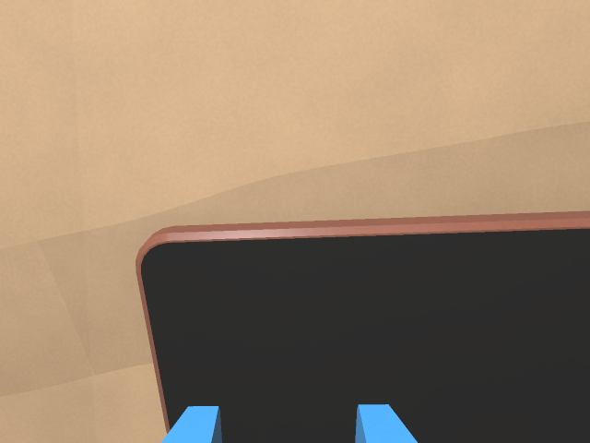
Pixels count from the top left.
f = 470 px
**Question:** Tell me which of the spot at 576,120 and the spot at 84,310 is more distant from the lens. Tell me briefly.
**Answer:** Looks like the spot at 84,310.

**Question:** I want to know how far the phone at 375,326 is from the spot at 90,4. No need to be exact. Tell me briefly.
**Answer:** About 103 mm.

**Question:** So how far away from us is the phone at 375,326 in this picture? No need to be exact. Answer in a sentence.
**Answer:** It's roughly 122 mm from the lens.

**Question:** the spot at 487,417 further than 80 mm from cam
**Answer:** Yes

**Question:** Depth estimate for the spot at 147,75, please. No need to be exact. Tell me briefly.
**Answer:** About 111 mm.

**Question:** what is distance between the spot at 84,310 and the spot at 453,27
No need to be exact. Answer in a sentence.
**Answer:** It comes to 121 mm.

